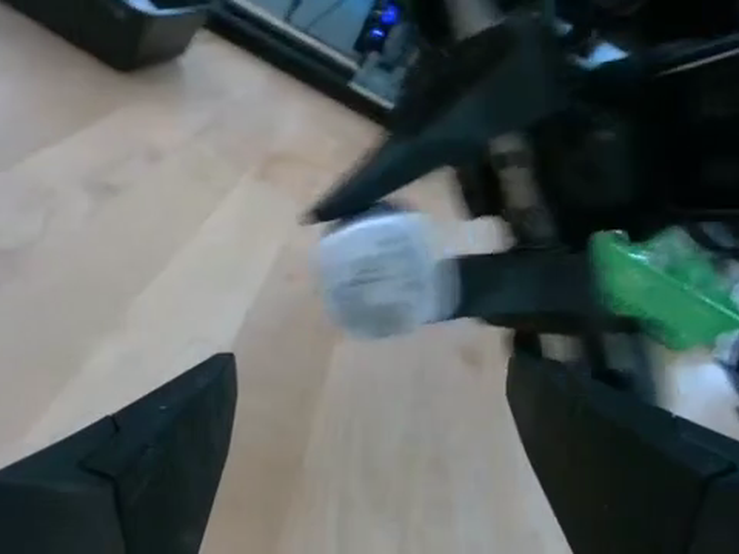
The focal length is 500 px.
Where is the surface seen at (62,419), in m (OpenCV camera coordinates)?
(-0.105, 0.049, 0.160)

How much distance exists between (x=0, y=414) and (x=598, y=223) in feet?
0.67

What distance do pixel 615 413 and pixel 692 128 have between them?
112 millimetres

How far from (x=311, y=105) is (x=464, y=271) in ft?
1.24

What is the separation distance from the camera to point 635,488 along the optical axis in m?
0.07

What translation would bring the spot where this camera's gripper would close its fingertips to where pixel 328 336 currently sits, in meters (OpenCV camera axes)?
(-0.022, 0.010, 0.148)

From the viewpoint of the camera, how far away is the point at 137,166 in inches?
11.02

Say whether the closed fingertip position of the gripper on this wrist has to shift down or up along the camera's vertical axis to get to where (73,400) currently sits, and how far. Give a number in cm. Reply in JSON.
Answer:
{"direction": "down", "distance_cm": 2.4}

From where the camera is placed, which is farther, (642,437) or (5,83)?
(5,83)

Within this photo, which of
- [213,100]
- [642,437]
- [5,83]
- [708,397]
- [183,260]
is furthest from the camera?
[708,397]

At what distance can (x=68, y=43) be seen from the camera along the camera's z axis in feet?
1.13

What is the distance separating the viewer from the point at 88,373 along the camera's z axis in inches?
6.95

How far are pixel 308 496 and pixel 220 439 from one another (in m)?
0.11

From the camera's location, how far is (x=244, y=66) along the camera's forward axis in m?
0.47

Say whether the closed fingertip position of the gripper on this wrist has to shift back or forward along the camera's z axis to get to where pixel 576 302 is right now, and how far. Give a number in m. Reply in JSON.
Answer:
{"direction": "forward", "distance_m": 0.047}

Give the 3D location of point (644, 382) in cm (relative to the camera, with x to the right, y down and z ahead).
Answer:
(9.3, 3.6, 17.7)

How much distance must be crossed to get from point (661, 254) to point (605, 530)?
45.2cm

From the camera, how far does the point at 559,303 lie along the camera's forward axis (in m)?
0.16

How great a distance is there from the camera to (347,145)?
0.45 metres

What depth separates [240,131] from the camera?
0.37m

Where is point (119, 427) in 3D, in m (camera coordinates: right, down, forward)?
(-0.036, 0.021, 0.067)

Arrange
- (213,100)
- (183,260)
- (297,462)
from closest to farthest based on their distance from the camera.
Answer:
(297,462) → (183,260) → (213,100)

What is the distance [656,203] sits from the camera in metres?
0.16

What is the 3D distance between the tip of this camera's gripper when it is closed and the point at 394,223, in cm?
3.6

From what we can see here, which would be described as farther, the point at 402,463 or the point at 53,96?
the point at 53,96

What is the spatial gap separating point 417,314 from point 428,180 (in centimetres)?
37.2

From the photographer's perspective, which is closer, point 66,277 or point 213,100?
point 66,277
